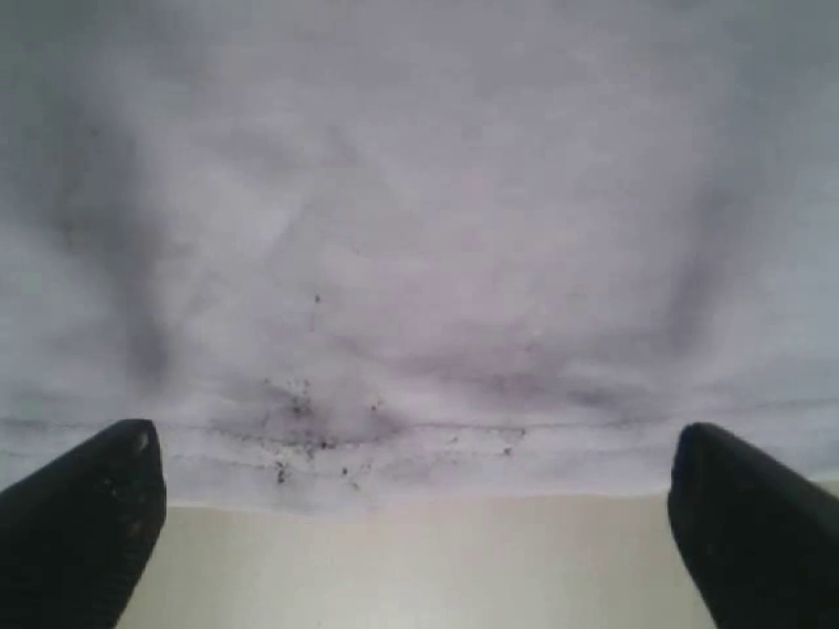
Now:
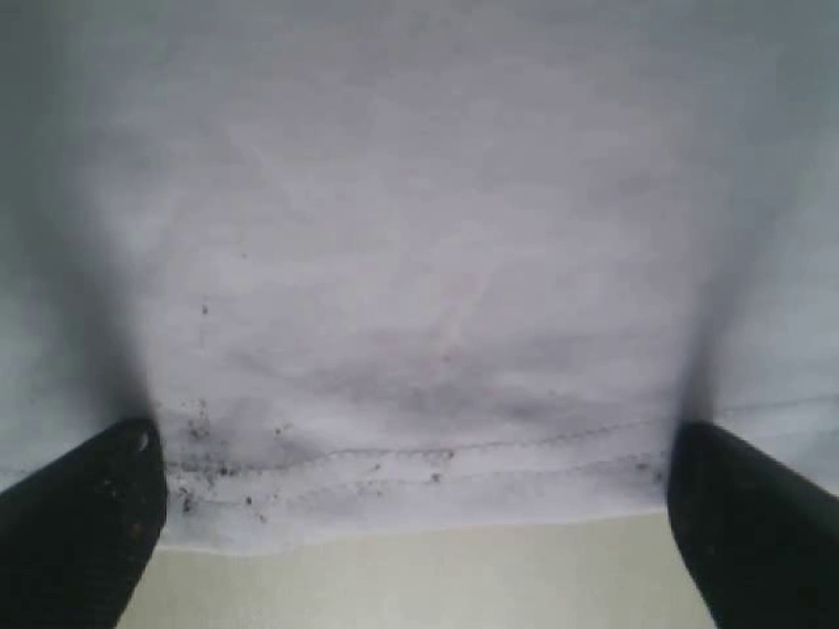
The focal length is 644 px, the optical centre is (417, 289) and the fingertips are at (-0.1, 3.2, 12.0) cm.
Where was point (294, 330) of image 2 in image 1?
[395, 319]
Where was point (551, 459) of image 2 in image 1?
[613, 440]
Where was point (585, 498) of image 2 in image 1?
[640, 476]
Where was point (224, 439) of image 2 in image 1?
[323, 416]
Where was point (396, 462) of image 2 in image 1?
[472, 436]
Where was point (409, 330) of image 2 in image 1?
[497, 322]
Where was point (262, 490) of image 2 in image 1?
[357, 461]
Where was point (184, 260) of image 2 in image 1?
[302, 252]
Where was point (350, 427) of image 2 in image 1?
[437, 405]
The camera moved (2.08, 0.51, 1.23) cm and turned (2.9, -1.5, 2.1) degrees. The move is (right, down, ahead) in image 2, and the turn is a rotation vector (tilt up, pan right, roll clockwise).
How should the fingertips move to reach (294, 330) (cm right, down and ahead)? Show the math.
In image 1: (395, 319)
Lens distortion: small
With the camera's turn undone = (395, 319) rotated by (-2.9, 1.5, -2.1) degrees = (414, 352)
Shift in x = 414 - 294 = 120 px
Pixels from centre = 414 - 417 = -3 px
Depth = (focal length × move right - pixels from centre × move ahead) / shift = (644 × 2.08 - (-3) × 1.23) / 120 = (1339.52 - (-3.69)) / 120 = 1343.21 / 120 = 11.2 cm
Right of the camera = (x - centre x) × depth / focal length = (294 - 417) × 11.2 / 644 = -2.1 cm
Down from the camera = (y - centre y) × depth / focal length = (330 - 289) × 11.2 / 644 = 0.7 cm
Offset = (right, down, depth) - fingertips = (-2.1, 0.7, 11.2) - (-0.1, 3.2, 12.0) = (-2.0, -2.5, -0.8) cm
Between the fingers? no
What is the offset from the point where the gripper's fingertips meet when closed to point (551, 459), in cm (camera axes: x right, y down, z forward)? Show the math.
In image 1: (613, 440)
Lens distortion: small
With the camera's turn undone = (613, 440) rotated by (-2.9, 1.5, -2.1) degrees = (640, 468)
Shift in x = 640 - 551 = 89 px
Pixels from centre = 640 - 417 = 223 px
Depth = (focal length × move right - pixels from centre × move ahead) / shift = (644 × 2.08 - 223 × 1.23) / 89 = (1339.52 - 274.29) / 89 = 1065.23 / 89 = 12.0 cm
Right of the camera = (x - centre x) × depth / focal length = (551 - 417) × 12.0 / 644 = 2.5 cm
Down from the camera = (y - centre y) × depth / focal length = (459 - 289) × 12.0 / 644 = 3.2 cm
Offset = (right, down, depth) - fingertips = (2.5, 3.2, 12.0) - (-0.1, 3.2, 12.0) = (2.6, 0.0, 0.0) cm
Between the fingers? maybe
